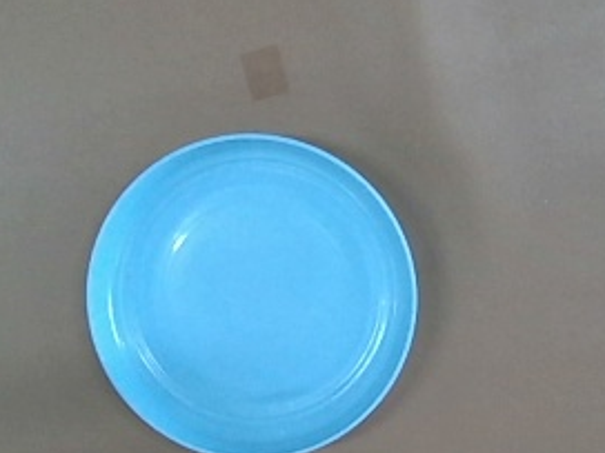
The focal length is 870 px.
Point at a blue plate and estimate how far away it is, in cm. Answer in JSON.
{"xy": [250, 289], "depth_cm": 53.5}
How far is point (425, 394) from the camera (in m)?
0.544
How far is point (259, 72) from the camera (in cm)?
53.2
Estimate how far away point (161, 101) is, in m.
0.534
